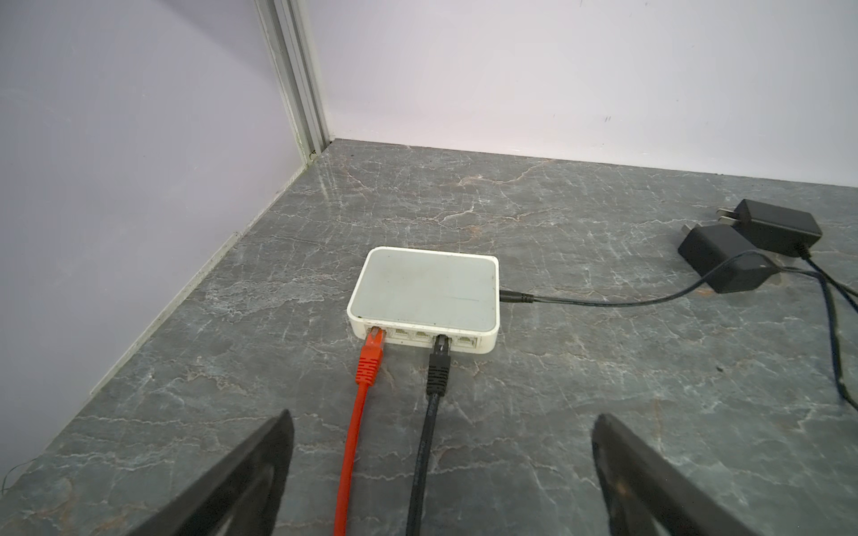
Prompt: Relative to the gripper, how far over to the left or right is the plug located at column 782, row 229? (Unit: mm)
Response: 300 mm to the right

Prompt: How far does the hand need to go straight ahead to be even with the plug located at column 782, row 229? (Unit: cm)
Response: 17.7 cm

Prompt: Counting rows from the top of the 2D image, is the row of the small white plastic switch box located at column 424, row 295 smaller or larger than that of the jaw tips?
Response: smaller

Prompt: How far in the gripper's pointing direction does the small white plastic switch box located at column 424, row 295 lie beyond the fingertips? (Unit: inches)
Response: 4.8 in

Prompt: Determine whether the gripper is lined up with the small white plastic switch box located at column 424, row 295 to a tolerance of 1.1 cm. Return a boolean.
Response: false

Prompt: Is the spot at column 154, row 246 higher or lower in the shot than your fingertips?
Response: higher

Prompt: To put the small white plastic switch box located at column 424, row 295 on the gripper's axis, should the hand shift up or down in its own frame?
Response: down

